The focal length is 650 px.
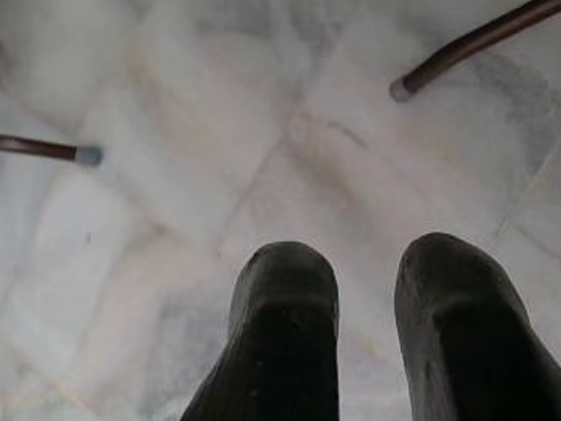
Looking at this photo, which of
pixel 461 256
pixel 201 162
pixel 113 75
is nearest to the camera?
pixel 461 256

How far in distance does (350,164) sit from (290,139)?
0.272 ft

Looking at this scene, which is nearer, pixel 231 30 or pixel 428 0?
pixel 428 0

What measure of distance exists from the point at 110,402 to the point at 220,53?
45.3 cm

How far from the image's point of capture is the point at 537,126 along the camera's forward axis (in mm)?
649

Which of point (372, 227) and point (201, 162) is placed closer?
point (372, 227)

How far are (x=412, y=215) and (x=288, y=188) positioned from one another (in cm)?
14.9

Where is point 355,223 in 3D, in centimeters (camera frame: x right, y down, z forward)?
(8.2, 1.5, 70.5)

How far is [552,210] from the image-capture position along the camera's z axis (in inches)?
24.73

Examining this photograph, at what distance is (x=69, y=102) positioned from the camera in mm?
900

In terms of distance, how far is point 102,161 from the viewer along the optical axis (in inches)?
33.86

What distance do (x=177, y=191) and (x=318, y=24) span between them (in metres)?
0.27

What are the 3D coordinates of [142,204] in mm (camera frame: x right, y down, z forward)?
(-173, -7, 823)

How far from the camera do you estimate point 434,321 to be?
73 mm

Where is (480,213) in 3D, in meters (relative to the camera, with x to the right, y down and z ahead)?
(0.207, 0.004, 0.654)

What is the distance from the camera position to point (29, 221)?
0.89 meters

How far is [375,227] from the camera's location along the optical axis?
69.5 cm

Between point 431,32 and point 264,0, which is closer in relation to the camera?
point 431,32

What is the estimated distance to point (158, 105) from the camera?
33.24 inches

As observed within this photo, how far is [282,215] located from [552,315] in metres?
0.31

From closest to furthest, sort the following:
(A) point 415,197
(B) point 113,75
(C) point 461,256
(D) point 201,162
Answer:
(C) point 461,256
(A) point 415,197
(D) point 201,162
(B) point 113,75

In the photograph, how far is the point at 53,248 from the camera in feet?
2.84

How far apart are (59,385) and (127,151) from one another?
1.013 ft
